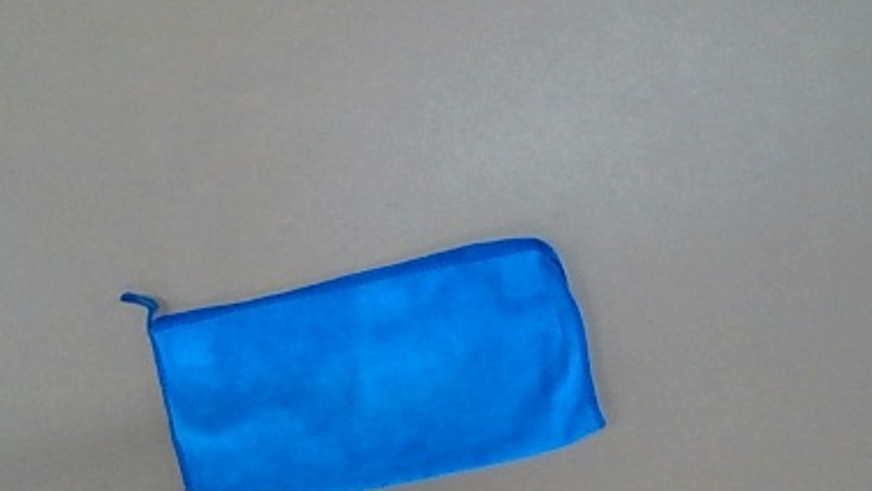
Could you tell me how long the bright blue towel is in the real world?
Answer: Measured along its longest side, the bright blue towel is about 29.7 cm.
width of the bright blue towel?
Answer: The width of the bright blue towel is 14.9 cm.
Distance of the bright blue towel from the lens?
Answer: The range from the camera to the bright blue towel is 62.8 cm.
